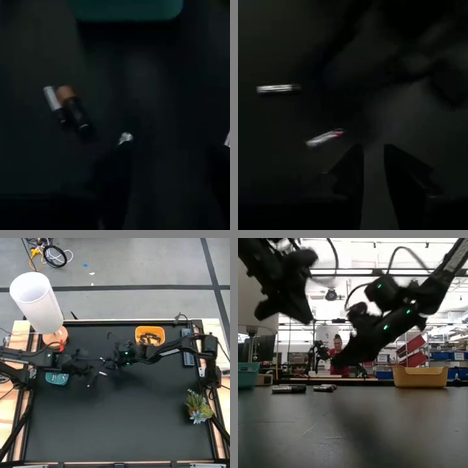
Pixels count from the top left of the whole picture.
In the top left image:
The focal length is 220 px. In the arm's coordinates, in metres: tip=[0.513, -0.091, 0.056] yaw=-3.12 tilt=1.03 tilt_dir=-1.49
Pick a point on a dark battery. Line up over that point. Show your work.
Dark battery: at (74, 111)
Going straight down, the gripper lands at: (169, 182)
Offset right in the image ≈ -0.074 m
Offset up in the image ≈ 0.056 m
Image right, in the arm's axes = (cos(yaw), sin(yaw)) = (cos(-3.12), sin(-3.12)) = (-1.000, -0.022)
Image up, in the arm's axes = (-sin(yaw), cos(yaw)) = (0.022, -1.000)
Move = offset right × image right + offset up × image up = -0.074 × (-1.000, -0.022) + 0.056 × (0.022, -1.000) = (0.075, -0.054) m
New position = tip + move = (0.513, -0.091) + (0.075, -0.054) = (0.588, -0.145) m
Distance to move = √(0.075² + (-0.054)²) = 0.092 m
Lined up before moving (within 0.02 m)? 0.092 ≥ 0.02, so no
